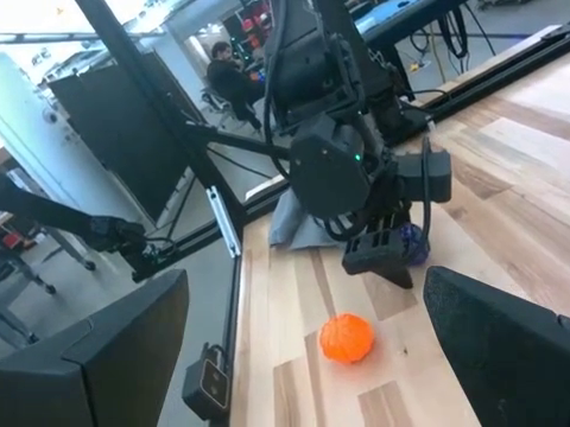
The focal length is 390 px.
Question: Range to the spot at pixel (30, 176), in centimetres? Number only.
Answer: 399.9

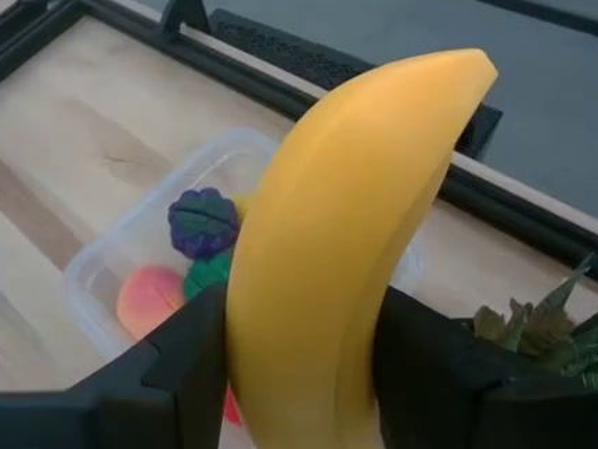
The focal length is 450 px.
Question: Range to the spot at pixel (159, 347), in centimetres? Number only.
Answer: 6.9

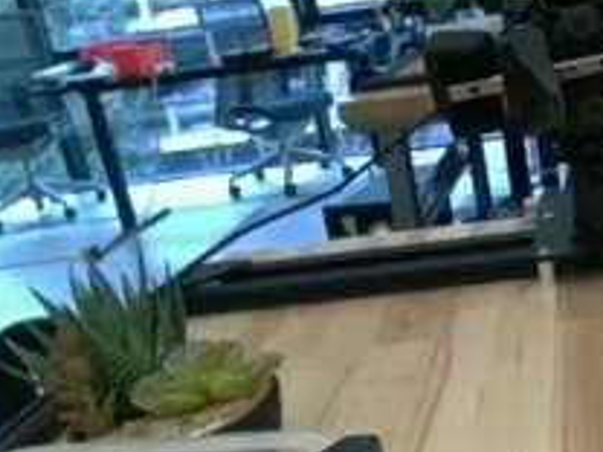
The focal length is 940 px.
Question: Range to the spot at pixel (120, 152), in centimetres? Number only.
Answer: 524.6

